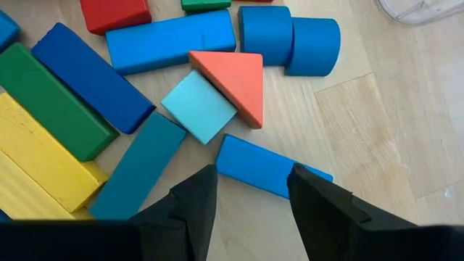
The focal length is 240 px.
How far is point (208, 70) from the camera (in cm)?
13.1
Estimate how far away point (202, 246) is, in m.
0.08
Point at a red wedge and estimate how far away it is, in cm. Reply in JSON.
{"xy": [235, 80], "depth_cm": 13.2}
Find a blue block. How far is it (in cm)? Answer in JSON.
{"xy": [270, 168], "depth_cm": 14.7}
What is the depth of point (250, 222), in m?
0.16
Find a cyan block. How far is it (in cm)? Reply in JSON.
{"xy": [199, 109], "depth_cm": 14.1}
